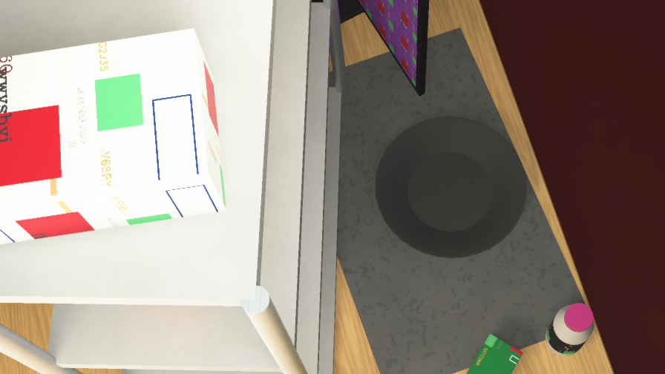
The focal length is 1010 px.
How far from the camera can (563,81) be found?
2.26 metres

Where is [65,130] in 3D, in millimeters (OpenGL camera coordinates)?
(-146, 31, -556)

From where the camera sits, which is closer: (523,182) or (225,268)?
(225,268)

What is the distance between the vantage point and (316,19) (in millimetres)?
1133

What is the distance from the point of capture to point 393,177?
4.244ft

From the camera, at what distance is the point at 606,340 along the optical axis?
2057 millimetres

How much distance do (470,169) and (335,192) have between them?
0.578 ft

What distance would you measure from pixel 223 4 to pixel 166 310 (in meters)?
0.27

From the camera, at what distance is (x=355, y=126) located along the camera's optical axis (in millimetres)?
1336

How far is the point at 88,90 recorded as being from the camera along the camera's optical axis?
22.19 inches

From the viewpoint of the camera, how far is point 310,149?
42.43 inches

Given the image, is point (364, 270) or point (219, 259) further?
point (364, 270)

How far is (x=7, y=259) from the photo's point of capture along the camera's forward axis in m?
0.60

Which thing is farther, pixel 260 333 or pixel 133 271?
pixel 260 333

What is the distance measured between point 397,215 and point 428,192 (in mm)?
54

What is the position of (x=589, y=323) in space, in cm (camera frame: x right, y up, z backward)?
(28.2, -14.9, -110.9)

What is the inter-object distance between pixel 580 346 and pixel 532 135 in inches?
43.59
